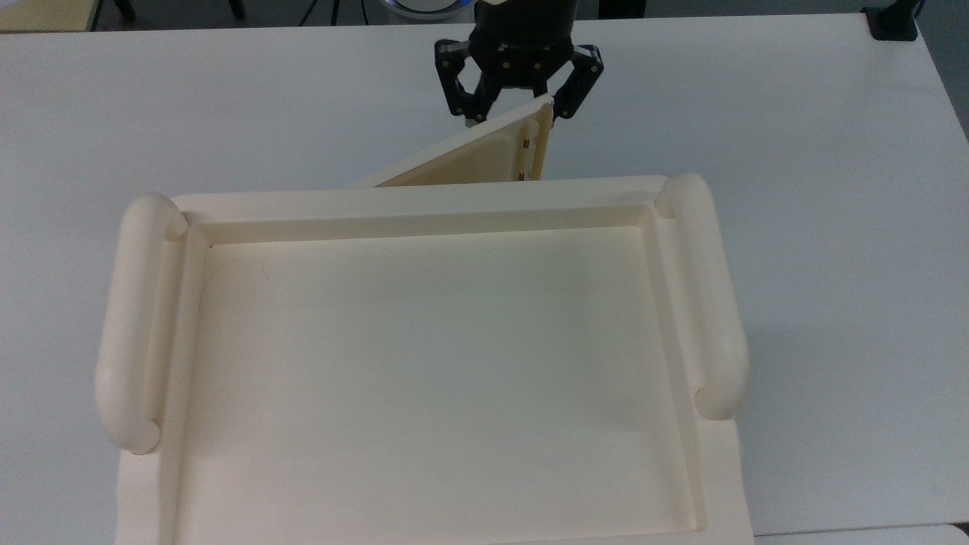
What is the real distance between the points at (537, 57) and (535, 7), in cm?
5.9
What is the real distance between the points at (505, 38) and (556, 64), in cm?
6.3
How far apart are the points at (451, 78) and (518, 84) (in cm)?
5.6
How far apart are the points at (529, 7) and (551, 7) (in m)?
0.016
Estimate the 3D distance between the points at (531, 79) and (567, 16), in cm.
6.8
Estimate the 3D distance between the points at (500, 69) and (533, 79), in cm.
3.0
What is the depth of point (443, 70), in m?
0.544
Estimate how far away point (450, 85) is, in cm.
55.5
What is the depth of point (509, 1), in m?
0.480
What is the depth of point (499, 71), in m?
0.539
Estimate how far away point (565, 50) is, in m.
0.538
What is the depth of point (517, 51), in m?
0.536
